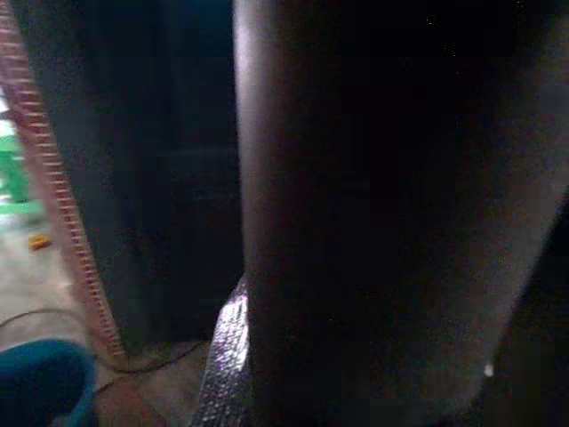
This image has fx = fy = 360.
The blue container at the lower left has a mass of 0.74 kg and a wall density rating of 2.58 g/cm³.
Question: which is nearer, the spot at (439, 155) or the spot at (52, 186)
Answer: The spot at (439, 155) and the spot at (52, 186) differ in depth, and the closer of them is the spot at (439, 155).

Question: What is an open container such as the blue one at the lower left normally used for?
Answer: Such a container is normally used for holding or carrying items or liquids.

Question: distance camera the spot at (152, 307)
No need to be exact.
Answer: From where the picture was taken, the spot at (152, 307) is about 90 cm away.

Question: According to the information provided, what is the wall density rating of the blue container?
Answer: The wall density rating of the blue container is 2.58 g/cm³.

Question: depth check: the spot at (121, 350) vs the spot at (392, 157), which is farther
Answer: Between the spot at (121, 350) and the spot at (392, 157), the greater distance from the camera belongs to the spot at (121, 350).

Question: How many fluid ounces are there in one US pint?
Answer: 16 US fluid ounces

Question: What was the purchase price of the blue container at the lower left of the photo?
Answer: The price of the blue container cannot be determined from the photo.

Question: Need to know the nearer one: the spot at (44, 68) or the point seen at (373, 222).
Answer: For the spot at (44, 68) versus the point seen at (373, 222), closer to the camera is the point seen at (373, 222).

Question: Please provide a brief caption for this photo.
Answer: Dark surface beside a blue container

